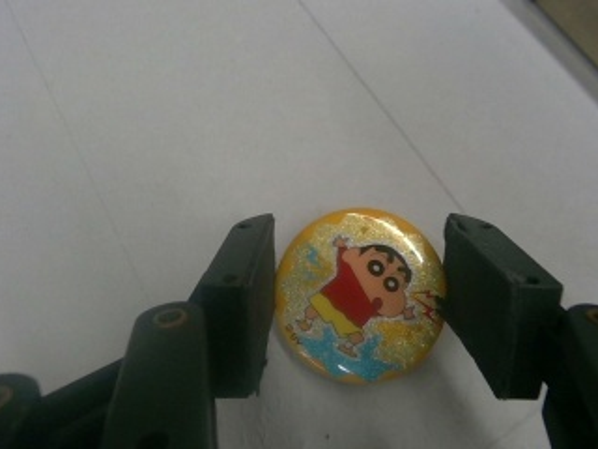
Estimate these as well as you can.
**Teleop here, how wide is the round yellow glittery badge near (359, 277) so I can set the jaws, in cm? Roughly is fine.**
~3 centimeters

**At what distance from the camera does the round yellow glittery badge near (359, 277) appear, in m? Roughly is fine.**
~0.08 meters

